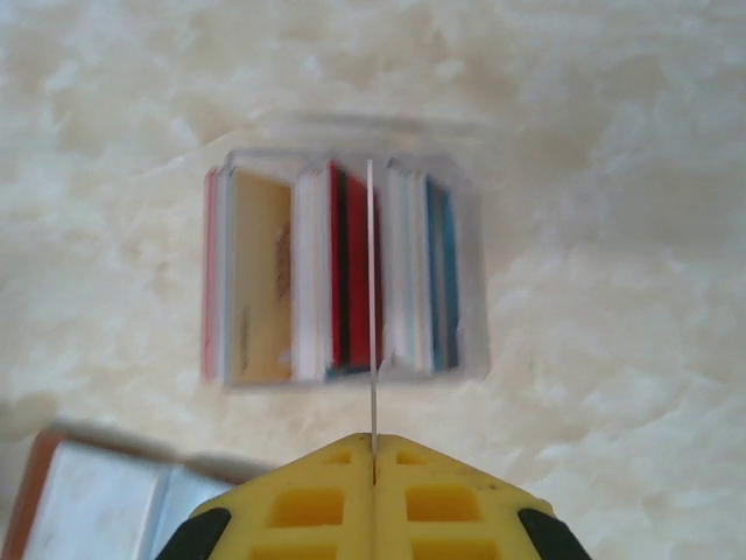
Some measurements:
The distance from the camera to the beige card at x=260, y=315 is 18 cm.
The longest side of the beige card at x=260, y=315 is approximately 9 cm.
